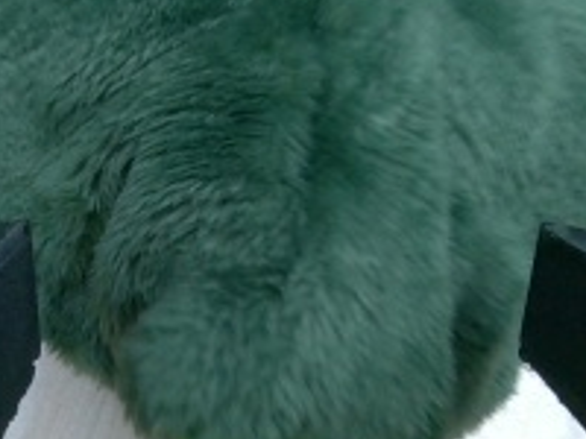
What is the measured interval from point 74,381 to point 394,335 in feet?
0.268

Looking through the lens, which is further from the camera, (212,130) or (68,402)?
(68,402)

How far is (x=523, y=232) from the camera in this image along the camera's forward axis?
0.340ft

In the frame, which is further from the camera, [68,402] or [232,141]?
[68,402]

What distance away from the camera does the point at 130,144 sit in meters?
0.107

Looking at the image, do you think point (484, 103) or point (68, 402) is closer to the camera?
point (484, 103)

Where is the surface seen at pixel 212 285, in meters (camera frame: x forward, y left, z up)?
(0.098, 0.013, -0.010)

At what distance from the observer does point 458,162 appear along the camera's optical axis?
112mm

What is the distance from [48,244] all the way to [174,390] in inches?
1.17

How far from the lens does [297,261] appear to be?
0.329 ft

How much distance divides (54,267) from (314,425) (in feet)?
0.151

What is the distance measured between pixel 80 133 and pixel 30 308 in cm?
3.6

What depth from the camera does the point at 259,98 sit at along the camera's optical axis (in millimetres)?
107

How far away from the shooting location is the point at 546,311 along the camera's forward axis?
3.65 inches

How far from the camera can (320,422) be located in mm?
96

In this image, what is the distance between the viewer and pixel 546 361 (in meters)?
0.094

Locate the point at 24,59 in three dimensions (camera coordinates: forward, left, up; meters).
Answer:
(0.114, 0.050, 0.030)

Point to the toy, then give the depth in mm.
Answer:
(294, 144), 105 mm
